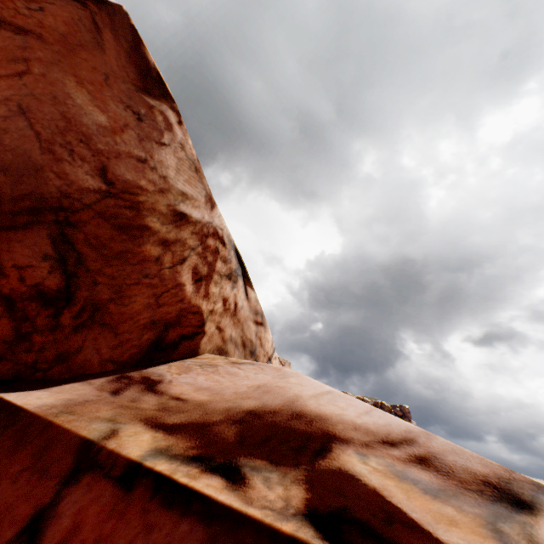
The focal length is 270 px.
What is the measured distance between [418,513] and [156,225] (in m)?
6.26

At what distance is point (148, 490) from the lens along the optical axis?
248 cm

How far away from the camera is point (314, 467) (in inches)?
107

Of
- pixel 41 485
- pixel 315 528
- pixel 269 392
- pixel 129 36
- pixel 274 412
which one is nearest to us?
pixel 315 528

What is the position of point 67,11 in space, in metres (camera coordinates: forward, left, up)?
(6.54, 4.92, 6.27)

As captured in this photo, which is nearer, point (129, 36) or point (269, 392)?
point (269, 392)

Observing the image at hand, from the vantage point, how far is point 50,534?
2416 mm

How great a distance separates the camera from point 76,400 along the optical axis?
4.21m

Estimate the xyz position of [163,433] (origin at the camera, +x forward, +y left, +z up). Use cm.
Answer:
(334, 133, -199)

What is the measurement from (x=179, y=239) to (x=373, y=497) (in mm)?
5975

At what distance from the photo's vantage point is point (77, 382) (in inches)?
194

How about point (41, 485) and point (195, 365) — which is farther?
point (195, 365)

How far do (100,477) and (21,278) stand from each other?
3813 mm

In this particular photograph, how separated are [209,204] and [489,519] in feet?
24.2

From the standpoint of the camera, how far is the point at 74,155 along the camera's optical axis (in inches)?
205

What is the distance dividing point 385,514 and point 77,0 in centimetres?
1156

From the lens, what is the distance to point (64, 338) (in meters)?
5.09

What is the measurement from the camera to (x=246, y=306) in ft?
28.6

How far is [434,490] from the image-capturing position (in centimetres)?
245

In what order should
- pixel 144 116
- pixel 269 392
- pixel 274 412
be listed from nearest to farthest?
pixel 274 412
pixel 269 392
pixel 144 116

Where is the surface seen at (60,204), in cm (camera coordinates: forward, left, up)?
(476, 370, 118)

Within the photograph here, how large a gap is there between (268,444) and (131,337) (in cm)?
405

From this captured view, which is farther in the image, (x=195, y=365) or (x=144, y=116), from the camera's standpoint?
(x=144, y=116)
